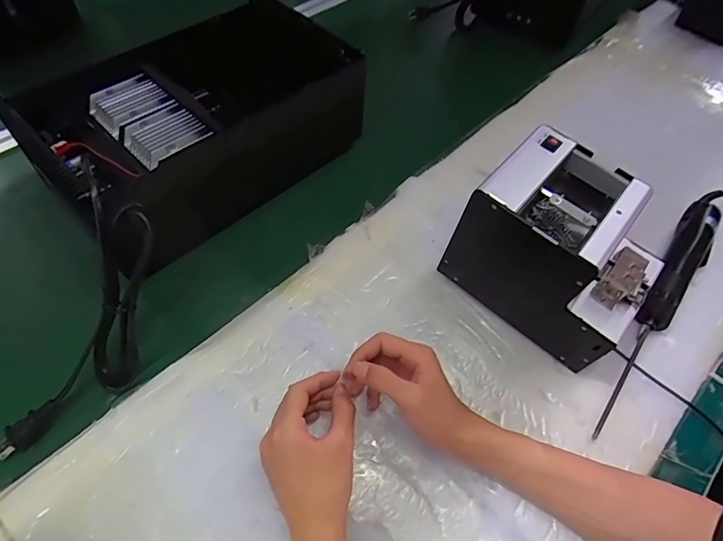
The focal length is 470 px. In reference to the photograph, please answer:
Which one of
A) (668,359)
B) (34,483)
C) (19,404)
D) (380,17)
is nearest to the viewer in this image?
(34,483)

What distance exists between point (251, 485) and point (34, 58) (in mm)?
768

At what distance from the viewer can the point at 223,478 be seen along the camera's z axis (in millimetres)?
399

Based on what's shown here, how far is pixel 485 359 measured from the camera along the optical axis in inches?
18.77

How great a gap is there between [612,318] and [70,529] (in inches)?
19.38

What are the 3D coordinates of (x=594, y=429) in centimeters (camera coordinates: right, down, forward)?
(22.3, 15.3, 44.6)

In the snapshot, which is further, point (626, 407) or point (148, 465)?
point (626, 407)

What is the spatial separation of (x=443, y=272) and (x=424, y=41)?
62.5 centimetres

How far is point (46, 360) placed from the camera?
1.536 ft

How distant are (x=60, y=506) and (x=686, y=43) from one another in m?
1.13

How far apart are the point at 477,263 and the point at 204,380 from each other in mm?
293

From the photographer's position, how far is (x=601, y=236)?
15.44 inches

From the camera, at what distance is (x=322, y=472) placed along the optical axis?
358mm

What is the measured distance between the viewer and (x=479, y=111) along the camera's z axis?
110.0cm

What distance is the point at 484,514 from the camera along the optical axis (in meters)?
0.40

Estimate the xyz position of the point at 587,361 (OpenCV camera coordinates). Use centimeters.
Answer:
(22.0, 8.8, 45.1)

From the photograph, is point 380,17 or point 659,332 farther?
point 380,17

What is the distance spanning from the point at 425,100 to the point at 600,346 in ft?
2.82

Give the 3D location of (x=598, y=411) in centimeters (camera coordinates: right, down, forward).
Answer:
(23.2, 13.8, 45.5)

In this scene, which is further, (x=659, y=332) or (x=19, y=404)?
(x=659, y=332)

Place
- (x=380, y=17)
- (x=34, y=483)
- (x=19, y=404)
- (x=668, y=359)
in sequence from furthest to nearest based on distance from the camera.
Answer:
(x=380, y=17)
(x=668, y=359)
(x=19, y=404)
(x=34, y=483)

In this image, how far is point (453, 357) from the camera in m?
0.48

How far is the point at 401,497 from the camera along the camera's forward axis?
404 mm
